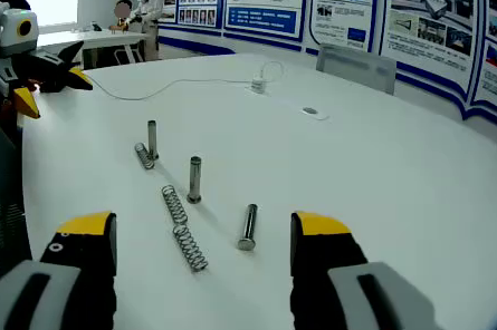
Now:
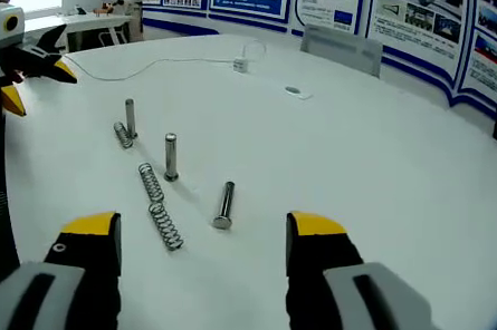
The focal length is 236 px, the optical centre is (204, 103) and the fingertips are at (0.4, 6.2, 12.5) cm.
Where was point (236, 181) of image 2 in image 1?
[258, 203]
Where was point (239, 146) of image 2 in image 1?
[260, 168]
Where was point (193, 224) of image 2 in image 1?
[217, 246]
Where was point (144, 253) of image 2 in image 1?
[167, 273]
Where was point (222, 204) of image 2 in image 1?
[246, 226]
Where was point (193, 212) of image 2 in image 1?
[217, 234]
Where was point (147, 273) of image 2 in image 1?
[169, 293]
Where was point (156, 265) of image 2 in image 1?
[179, 286]
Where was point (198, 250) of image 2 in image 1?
[221, 272]
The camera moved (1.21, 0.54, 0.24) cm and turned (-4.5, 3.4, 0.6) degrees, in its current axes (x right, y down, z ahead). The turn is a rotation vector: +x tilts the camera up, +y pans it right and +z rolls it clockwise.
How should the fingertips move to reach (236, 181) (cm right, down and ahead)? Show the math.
In image 1: (258, 203)
Lens distortion: small
Corrected for the turn = (258, 203) rotated by (4.5, -3.4, -0.6) degrees = (243, 180)
Shift in x = 243 − 236 = 7 px, too small to triangulate
Depth by eye ≈ 26.5 cm
Right of the camera ≈ 3.8 cm
Down from the camera ≈ 9.2 cm
From the fingertips = (right, down, depth) − fingertips = (3.8, 9.2, 26.5) − (0.4, 6.2, 12.5) = (3.4, 3.0, 14.0) cm
Would closing now pinch that exact spot? no
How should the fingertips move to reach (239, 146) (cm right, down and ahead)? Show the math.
In image 1: (260, 168)
Lens distortion: small
Corrected for the turn = (260, 168) rotated by (4.5, -3.4, -0.6) degrees = (245, 147)
Shift in x = 245 − 239 = 6 px, too small to triangulate
Depth by eye ≈ 33.1 cm
Right of the camera ≈ 5.0 cm
Down from the camera ≈ 6.2 cm
From the fingertips = (right, down, depth) − fingertips = (5.0, 6.2, 33.1) − (0.4, 6.2, 12.5) = (4.6, 0.0, 20.6) cm
Would closing now pinch that exact spot? no
